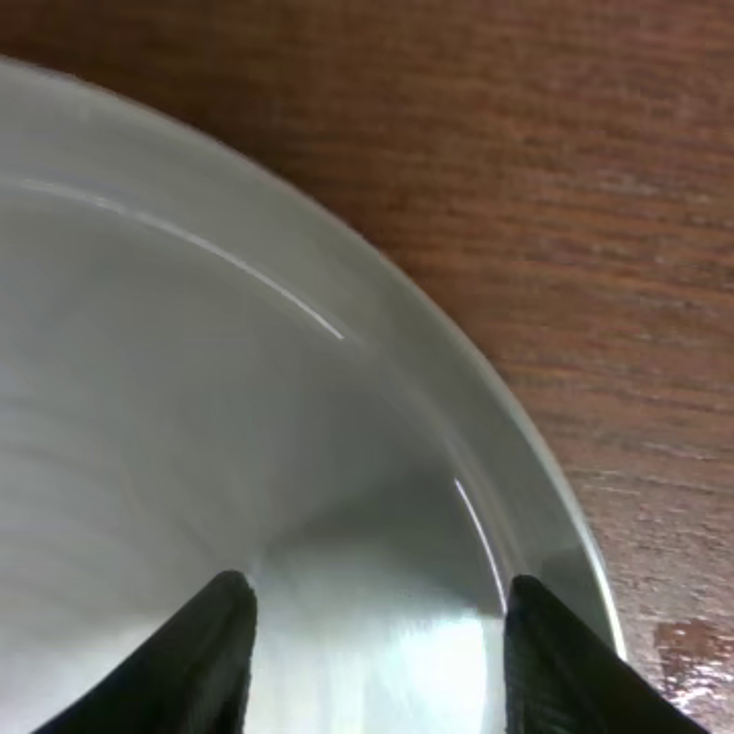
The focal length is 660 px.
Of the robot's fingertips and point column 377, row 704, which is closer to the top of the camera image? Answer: the robot's fingertips
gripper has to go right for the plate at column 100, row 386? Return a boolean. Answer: false
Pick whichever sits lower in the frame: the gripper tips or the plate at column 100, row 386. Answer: the gripper tips
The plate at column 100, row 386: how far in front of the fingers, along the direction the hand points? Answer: 25 millimeters
